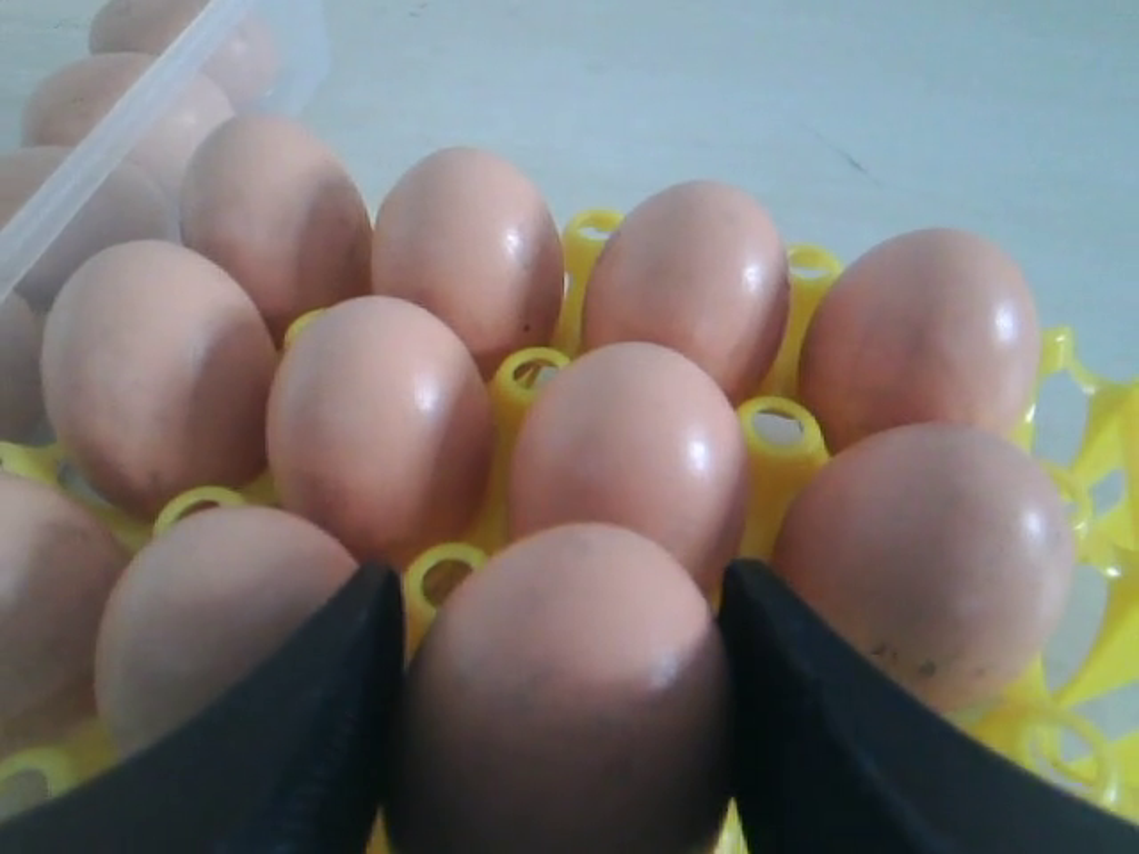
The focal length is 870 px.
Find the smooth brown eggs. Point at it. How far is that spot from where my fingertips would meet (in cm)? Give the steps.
Where the fingertips would meet: pixel (563, 623), depth ≈ 12.0 cm
Smooth brown eggs: pixel (627, 454), depth ≈ 13.4 cm
Forward = object depth - fingertip depth = 13.4 - 12.0 = 1.4 cm
Right of the fingertips ≈ 1.0 cm
Down from the fingertips ≈ -2.2 cm
Distance = √(forward² + right² + down²) = √(1.4² + 1.0² + (-2.2)²) = 2.8 cm
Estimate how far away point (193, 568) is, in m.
0.12
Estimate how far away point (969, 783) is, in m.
0.07
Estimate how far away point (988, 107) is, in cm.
32.6
